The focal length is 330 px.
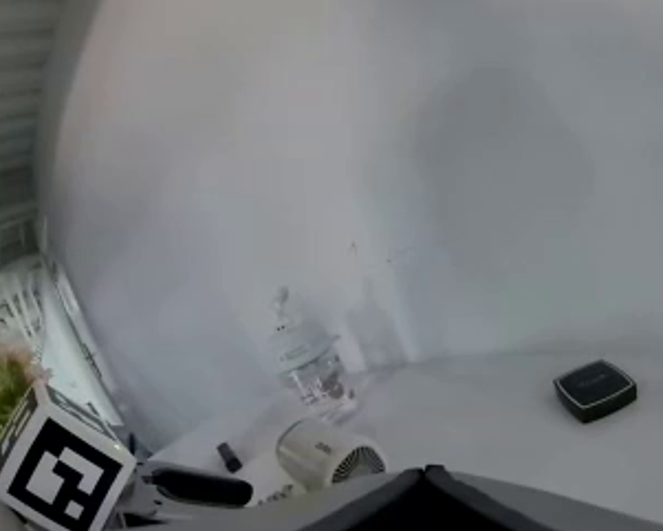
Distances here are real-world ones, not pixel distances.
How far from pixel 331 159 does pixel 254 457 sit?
0.457 metres

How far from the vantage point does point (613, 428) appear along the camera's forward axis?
0.195 metres

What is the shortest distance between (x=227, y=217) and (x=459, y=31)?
0.549 meters

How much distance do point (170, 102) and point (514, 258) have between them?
0.807m

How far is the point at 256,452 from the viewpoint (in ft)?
1.529

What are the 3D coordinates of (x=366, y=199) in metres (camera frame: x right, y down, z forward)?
(0.050, -0.098, 0.493)

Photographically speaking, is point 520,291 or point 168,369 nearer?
point 520,291

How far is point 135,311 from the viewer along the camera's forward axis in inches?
51.91

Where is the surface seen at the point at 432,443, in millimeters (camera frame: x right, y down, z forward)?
(100, 189, 309)

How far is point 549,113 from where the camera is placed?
0.990 feet

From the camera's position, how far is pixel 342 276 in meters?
0.564

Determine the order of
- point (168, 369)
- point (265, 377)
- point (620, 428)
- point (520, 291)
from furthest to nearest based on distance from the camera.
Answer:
point (168, 369)
point (265, 377)
point (520, 291)
point (620, 428)

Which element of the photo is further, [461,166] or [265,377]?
[265,377]

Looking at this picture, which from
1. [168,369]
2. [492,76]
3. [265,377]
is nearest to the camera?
[492,76]

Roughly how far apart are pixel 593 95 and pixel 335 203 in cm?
38.2

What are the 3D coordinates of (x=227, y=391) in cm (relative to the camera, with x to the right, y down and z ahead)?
(-32.7, 37.1, 99.4)

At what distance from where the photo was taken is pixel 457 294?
17.27 inches

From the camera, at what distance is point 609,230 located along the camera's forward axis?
0.943ft

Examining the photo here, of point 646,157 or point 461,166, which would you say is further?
point 461,166

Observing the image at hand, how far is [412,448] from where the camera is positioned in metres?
0.317

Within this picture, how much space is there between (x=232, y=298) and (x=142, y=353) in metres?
0.971

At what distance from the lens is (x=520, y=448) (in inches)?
9.40

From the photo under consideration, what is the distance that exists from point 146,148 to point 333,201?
653mm
